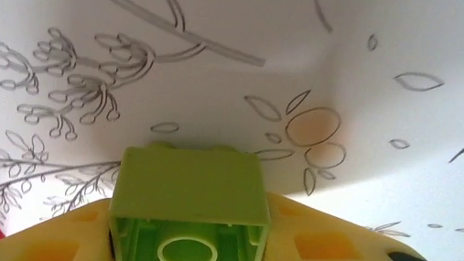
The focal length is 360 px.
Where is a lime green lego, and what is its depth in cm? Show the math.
Position in the image: (189, 214)
Endpoints: (110, 220), (269, 220)
Size in the image = 269 - 110 = 159 px
True size: about 3.2 cm
Distance from the camera = focal length * true size / size in the image = 360 * 3.2 / 159 = 7.2 cm
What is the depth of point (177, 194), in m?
0.07
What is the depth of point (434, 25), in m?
0.07
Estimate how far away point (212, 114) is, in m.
0.09
